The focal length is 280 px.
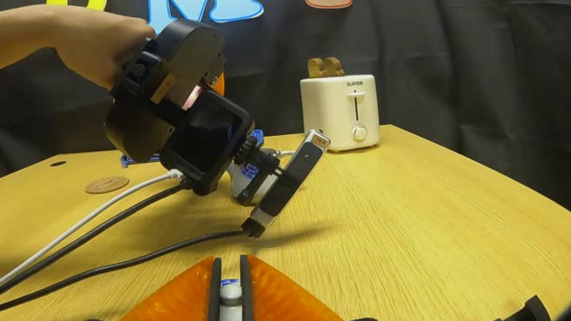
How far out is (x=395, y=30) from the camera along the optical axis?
668 millimetres

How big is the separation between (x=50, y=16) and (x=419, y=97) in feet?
2.711

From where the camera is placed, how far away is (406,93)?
0.721m

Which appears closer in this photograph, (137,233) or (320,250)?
(320,250)

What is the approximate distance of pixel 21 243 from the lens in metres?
0.213

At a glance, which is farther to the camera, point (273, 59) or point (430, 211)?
point (273, 59)

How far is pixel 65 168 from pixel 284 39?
2.368 feet

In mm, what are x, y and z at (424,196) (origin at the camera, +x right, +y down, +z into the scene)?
(184, 55, 322)

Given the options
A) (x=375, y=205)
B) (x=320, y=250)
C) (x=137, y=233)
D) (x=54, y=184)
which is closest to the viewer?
(x=320, y=250)

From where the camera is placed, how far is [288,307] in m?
0.095

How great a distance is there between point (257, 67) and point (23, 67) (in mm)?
805

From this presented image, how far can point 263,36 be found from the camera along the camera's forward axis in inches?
25.66

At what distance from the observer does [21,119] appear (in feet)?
1.964

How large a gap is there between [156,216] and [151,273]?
12.9 centimetres

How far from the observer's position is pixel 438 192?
1.062 feet

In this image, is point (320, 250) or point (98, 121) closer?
point (320, 250)

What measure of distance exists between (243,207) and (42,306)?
0.892 ft

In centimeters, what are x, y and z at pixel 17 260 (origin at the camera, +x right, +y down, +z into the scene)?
(-30.0, 14.8, 17.9)

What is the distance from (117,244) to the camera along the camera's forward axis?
9.86 inches

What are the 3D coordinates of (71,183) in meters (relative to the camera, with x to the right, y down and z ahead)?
(-0.447, 0.068, 0.446)

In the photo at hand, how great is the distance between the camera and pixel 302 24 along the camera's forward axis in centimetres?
65.6

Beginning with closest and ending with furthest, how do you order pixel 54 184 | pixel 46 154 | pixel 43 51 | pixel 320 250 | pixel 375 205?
pixel 320 250 → pixel 375 205 → pixel 54 184 → pixel 43 51 → pixel 46 154

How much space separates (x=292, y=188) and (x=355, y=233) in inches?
3.87
